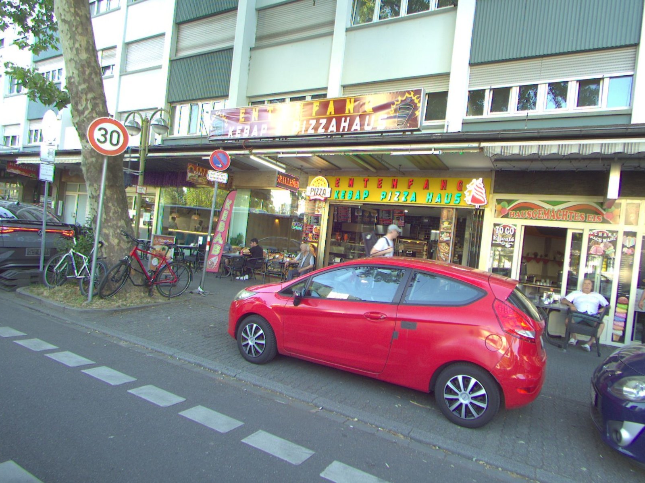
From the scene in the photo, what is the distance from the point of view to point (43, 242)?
26.0 feet

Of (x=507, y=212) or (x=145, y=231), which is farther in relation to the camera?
(x=145, y=231)

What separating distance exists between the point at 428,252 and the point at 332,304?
1171 cm

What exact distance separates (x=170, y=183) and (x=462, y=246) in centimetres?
1048

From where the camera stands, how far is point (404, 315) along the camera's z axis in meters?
3.97

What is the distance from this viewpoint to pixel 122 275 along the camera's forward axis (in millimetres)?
7063

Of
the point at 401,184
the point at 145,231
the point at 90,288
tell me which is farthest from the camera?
the point at 145,231

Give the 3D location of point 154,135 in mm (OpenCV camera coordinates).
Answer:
(-5213, -3150, 12586)

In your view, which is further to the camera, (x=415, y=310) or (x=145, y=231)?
(x=145, y=231)

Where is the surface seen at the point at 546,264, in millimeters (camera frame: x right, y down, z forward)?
(7194, 704, 12595)

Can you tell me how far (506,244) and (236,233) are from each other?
27.6 feet

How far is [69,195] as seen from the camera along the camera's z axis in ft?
61.3

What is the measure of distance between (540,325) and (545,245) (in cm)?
1067

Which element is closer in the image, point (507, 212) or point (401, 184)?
point (507, 212)

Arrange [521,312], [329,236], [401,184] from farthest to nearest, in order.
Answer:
[329,236] → [401,184] → [521,312]

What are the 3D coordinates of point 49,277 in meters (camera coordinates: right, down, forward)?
(-5.28, 0.68, 7.85)

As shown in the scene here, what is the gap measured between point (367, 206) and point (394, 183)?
106cm

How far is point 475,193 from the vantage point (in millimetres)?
9093

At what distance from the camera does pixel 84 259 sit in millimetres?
7249

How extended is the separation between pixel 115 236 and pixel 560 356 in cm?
803

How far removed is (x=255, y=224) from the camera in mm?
13625

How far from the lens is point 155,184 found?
49.3ft

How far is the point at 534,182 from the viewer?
8593 millimetres
